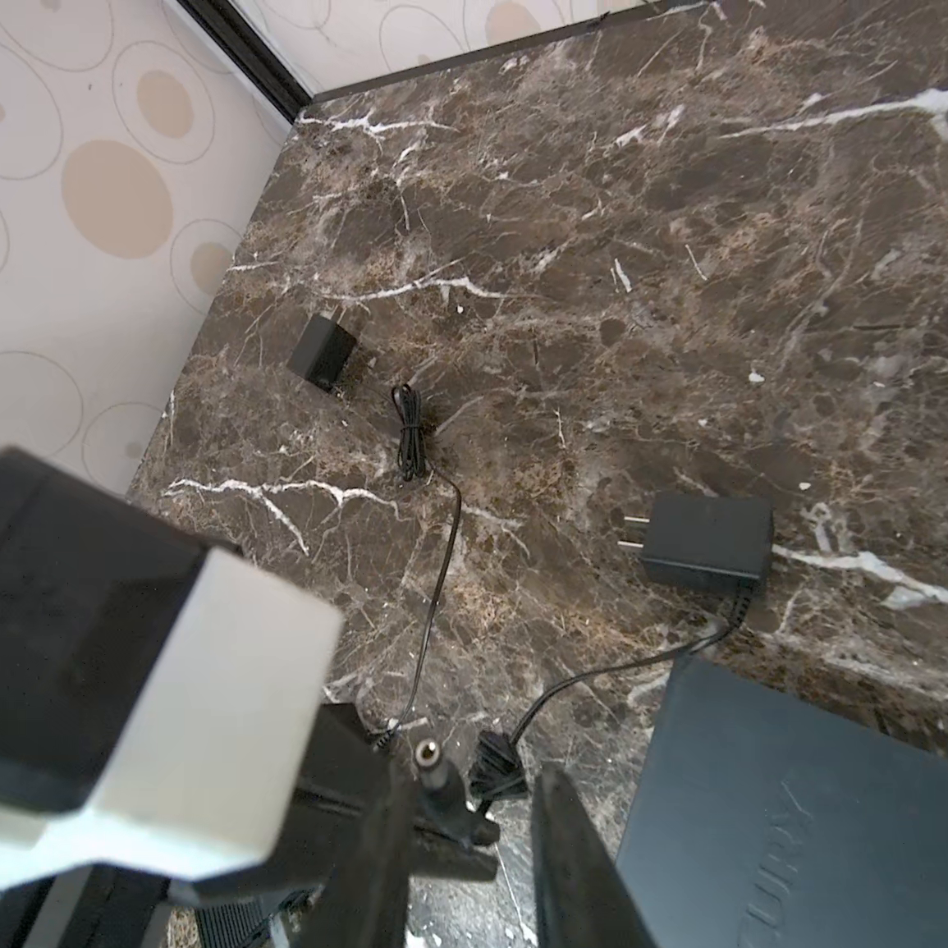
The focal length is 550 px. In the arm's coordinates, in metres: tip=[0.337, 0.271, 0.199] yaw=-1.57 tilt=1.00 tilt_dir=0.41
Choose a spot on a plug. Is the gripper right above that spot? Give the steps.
Plug: pixel (705, 545)
Going straight down, the gripper lands at: (466, 804)
Gap right in the image ≈ 0.024 m
Gap up in the image ≈ 0.082 m
Image right, in the arm's axes = (cos(yaw), sin(yaw)) = (cos(-1.57), sin(-1.57)) = (0.001, -1.000)
Image up, in the arm's axes = (-sin(yaw), cos(yaw)) = (1.000, 0.001)
Move = gap right × image right + gap up × image up = 0.024 × (0.001, -1.000) + 0.082 × (1.000, 0.001) = (0.082, -0.024) m
New position = tip + move = (0.337, 0.271) + (0.082, -0.024) = (0.419, 0.247) m
Length of the move = √(0.082² + (-0.024)²) = 0.085 m
Lined up (within 0.02 m)? 0.085 ≥ 0.02, so no
